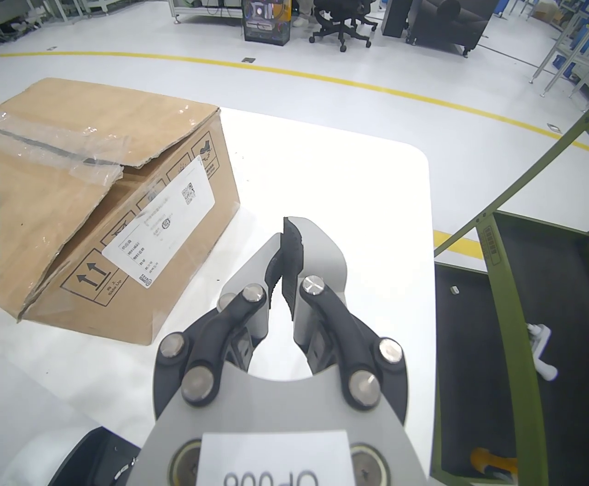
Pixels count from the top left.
Input: What's the real length of the white label at <146, 245>, longest dimension? (Unit: mm)
Output: 125
Input: From the camera, how far is the white label at <146, 245>? (Unit: mm)
Output: 201
Input: Distance between the brown cardboard box at <89, 157> and the white label at <146, 245> please
(Unit: mm)
Output: 86
Input: i need the depth for the brown cardboard box at <89, 157>
(Unit: mm)
Output: 178
